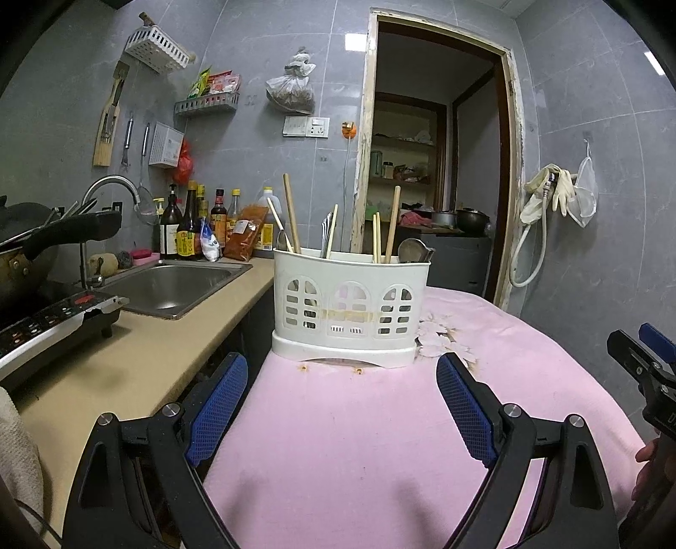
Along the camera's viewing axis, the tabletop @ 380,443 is 0.177 metres out.
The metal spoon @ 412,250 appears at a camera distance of 0.313 metres.
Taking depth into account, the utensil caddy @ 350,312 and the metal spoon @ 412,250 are 0.110 metres apart.
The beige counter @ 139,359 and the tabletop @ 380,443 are 0.280 metres apart.
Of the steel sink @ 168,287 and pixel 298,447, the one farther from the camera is the steel sink @ 168,287.
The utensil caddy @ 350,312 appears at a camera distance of 0.284 metres.
